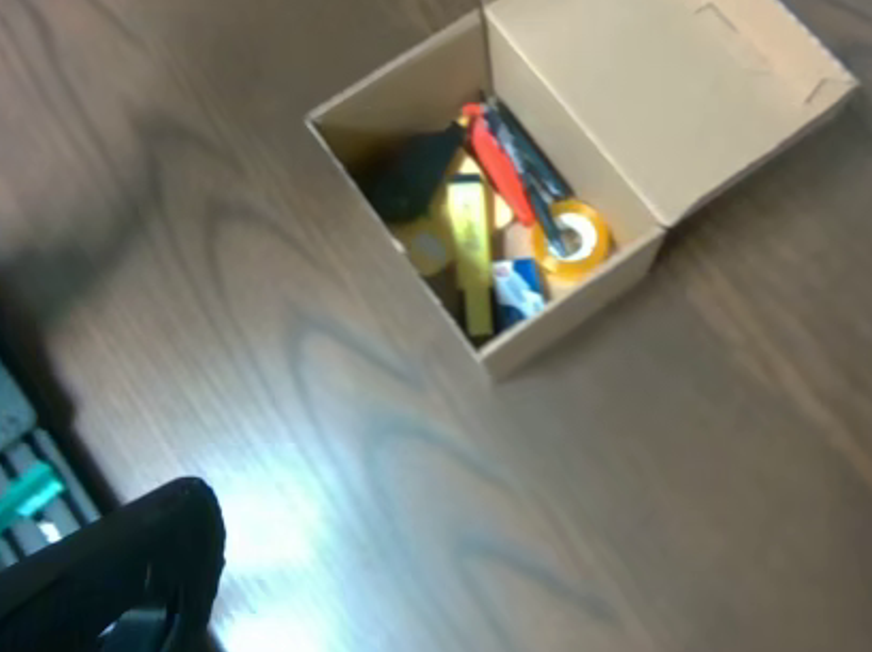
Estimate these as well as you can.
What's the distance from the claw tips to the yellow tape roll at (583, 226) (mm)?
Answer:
408 millimeters
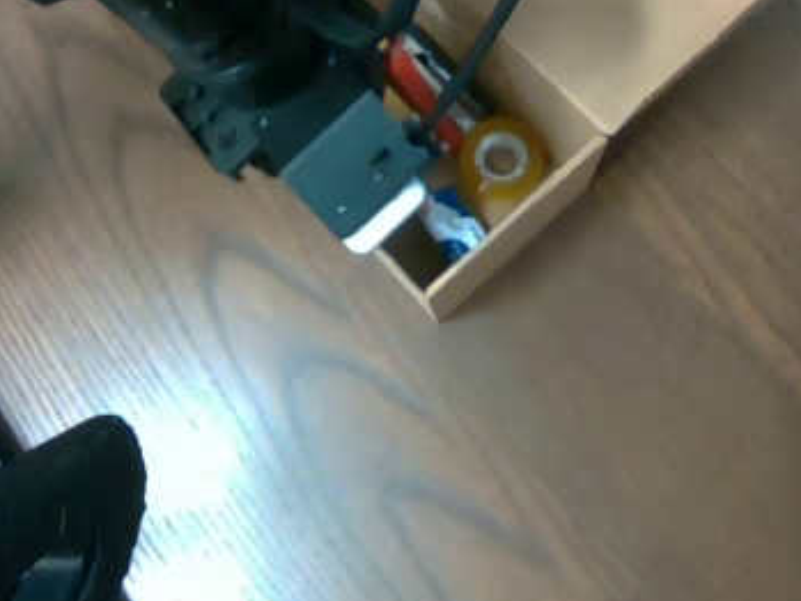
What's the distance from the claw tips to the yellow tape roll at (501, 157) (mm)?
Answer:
410 millimeters
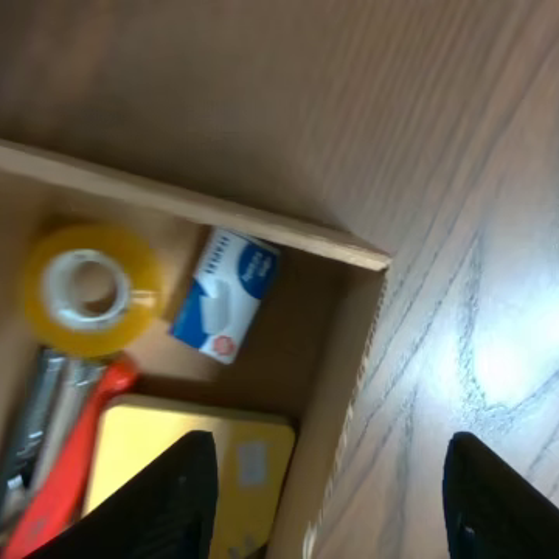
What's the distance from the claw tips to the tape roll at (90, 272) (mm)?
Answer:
158 millimeters
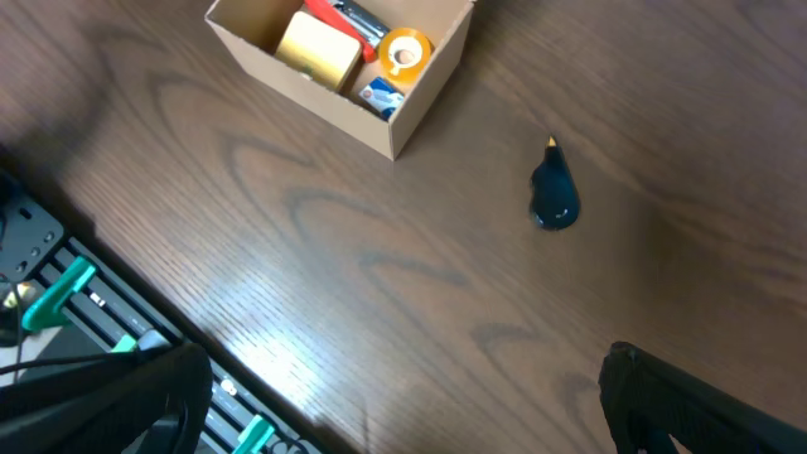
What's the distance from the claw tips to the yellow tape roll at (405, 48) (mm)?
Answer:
404 millimeters
